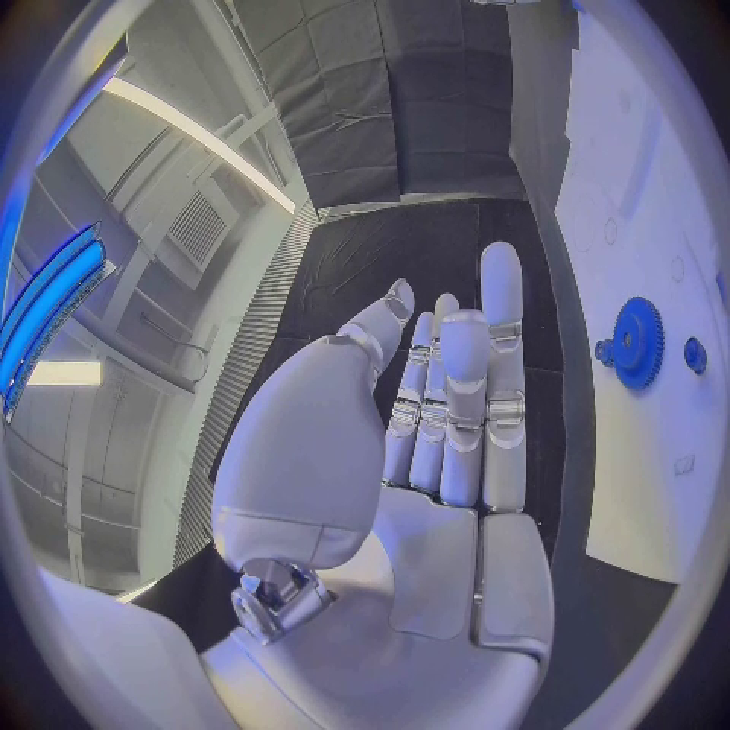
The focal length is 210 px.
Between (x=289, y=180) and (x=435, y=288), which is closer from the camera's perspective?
(x=435, y=288)

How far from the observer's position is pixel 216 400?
1122 mm

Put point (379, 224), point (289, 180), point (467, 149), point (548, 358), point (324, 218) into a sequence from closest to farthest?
point (548, 358)
point (467, 149)
point (379, 224)
point (324, 218)
point (289, 180)

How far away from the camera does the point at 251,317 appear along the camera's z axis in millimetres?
1292

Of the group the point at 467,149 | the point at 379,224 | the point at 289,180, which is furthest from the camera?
the point at 289,180

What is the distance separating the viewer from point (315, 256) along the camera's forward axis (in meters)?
1.247

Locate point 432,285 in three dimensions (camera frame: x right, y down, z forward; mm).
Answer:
(262, -274, 817)

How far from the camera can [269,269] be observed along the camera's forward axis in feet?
4.649

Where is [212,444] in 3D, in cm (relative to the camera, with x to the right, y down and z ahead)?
(-95.4, 37.6, 101.0)

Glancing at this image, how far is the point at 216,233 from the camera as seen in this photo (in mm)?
1500

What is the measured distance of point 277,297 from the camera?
1.262 meters

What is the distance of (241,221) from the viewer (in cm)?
180.4

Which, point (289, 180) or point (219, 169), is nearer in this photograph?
point (219, 169)

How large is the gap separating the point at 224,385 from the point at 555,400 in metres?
1.694

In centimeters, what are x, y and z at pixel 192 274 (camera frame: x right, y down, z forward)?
(-159.5, -66.9, 139.3)

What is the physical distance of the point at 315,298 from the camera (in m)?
1.100

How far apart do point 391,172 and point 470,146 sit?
432mm

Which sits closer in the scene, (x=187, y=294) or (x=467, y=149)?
(x=467, y=149)

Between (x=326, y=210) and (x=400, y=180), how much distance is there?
0.671m

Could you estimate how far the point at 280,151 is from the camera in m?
1.964

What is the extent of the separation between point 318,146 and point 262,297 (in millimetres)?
880

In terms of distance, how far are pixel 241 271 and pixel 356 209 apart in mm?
1090

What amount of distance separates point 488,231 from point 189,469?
2061 millimetres
